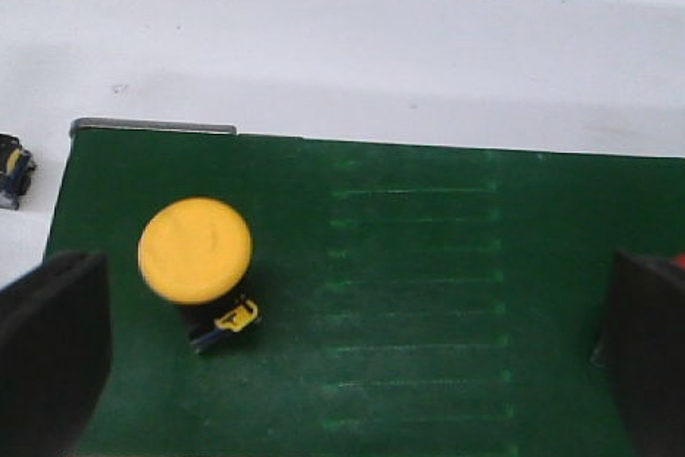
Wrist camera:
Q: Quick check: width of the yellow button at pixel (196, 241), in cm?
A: 4.0 cm
